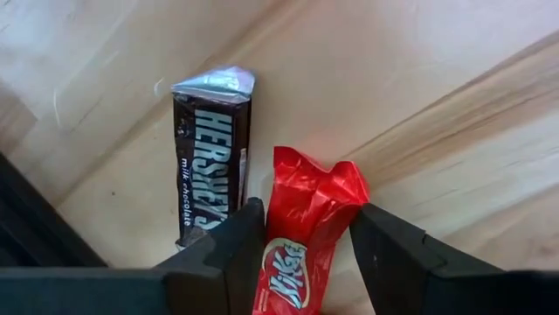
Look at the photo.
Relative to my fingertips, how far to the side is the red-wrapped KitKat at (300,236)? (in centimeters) 0.4 to the left
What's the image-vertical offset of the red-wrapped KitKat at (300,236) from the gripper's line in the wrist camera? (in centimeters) 0.1 down
